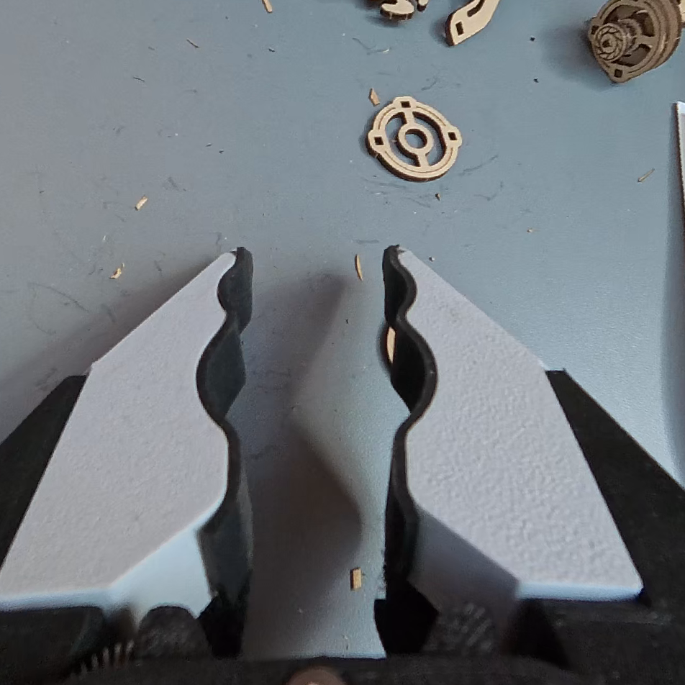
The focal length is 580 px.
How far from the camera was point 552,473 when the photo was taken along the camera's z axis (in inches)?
3.10

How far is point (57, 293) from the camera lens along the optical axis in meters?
0.14

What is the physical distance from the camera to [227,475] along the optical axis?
0.08 meters

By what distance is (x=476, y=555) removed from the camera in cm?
6.9

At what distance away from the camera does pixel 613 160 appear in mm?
205

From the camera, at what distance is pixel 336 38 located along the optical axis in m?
0.19

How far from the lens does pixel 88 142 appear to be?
15.7 centimetres

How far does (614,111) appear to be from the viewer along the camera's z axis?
0.696 ft

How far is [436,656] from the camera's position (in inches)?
2.33
